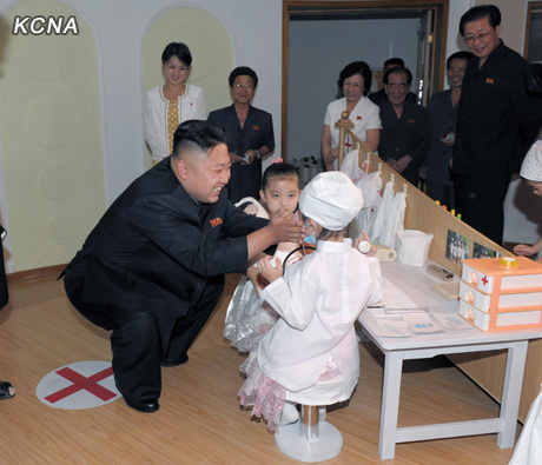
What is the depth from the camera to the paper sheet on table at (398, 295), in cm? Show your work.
Edge pixels: (381, 278), (415, 307)
True size parallel to the image plane ≈ 17.4 cm
Size in the image = √((415 - 381)² + (307 - 278)²) = 45 px
Focal length ≈ 610 px
Distance = focal length × true size / size in the image = 610 × 17.4 / 45 = 235.9 cm
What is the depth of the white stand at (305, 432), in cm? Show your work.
Edge pixels: (301, 407), (340, 451)
True size parallel to the image plane ≈ 22.7 cm
Size in the image = √((340 - 301)² + (451 - 407)²) = 59 px
Distance = focal length × true size / size in the image = 610 × 22.7 / 59 = 234.7 cm
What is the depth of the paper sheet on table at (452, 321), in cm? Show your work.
Edge pixels: (431, 313), (472, 327)
True size parallel to the image plane ≈ 15.5 cm
Size in the image = √((472 - 431)² + (327 - 313)²) = 43 px
Distance = focal length × true size / size in the image = 610 × 15.5 / 43 = 219.9 cm
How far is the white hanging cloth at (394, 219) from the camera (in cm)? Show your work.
Edge pixels: (405, 189), (385, 245)
True size parallel to the image plane ≈ 28.7 cm
Size in the image = √((405 - 385)² + (245 - 189)²) = 59 px
Distance = focal length × true size / size in the image = 610 × 28.7 / 59 = 296.7 cm
